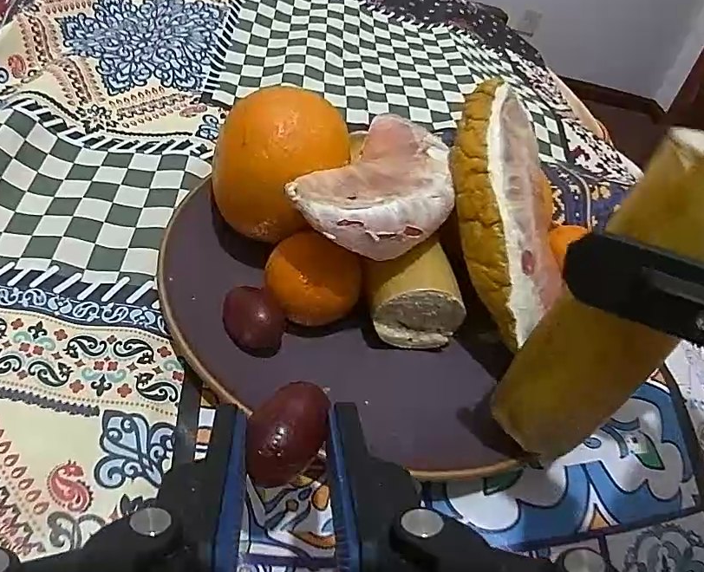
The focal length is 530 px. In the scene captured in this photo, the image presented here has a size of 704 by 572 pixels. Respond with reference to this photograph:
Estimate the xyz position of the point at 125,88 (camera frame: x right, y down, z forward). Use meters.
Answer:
(-0.137, -0.123, 0.292)

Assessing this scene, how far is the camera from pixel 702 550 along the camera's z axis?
0.172 meters

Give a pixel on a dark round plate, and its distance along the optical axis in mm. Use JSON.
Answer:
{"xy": [376, 386], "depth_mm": 194}

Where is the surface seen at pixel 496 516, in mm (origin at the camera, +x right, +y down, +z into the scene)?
(52, 80, 171)

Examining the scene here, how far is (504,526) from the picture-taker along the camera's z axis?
0.169 m

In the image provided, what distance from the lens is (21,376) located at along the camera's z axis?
0.154 metres

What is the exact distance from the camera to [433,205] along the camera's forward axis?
183mm

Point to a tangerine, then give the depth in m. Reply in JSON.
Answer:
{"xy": [313, 278], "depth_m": 0.190}

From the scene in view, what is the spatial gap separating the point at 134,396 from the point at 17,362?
45 mm

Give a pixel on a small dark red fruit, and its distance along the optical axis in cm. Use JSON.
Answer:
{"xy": [285, 434], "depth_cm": 11.2}

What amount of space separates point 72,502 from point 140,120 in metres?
0.219

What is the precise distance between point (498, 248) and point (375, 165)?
0.182 feet

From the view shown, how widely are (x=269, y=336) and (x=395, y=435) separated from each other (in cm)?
5.6

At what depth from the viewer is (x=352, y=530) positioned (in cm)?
8.1

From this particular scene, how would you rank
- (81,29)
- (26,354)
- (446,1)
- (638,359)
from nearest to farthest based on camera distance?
1. (638,359)
2. (26,354)
3. (81,29)
4. (446,1)

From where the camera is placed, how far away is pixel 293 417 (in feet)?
0.379

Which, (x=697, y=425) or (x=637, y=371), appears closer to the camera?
(x=637, y=371)

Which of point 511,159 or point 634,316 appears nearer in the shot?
point 634,316

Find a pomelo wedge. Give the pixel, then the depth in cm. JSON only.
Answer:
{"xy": [506, 213], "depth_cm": 18.4}

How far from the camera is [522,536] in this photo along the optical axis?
0.167m

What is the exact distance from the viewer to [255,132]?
19.3cm
